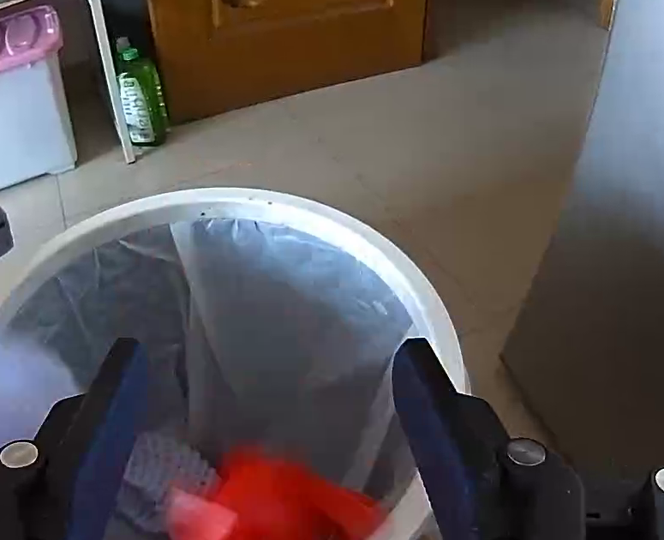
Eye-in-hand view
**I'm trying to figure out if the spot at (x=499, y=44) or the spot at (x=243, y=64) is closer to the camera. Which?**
The spot at (x=243, y=64).

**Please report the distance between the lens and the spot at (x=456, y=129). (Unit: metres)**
About 1.28 metres.

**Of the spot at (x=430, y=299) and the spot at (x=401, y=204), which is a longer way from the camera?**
The spot at (x=401, y=204).

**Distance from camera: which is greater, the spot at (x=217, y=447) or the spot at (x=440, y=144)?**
The spot at (x=440, y=144).

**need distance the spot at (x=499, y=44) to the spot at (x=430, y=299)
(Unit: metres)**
About 1.76 metres.

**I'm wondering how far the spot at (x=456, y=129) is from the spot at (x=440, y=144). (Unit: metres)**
About 0.09 metres.

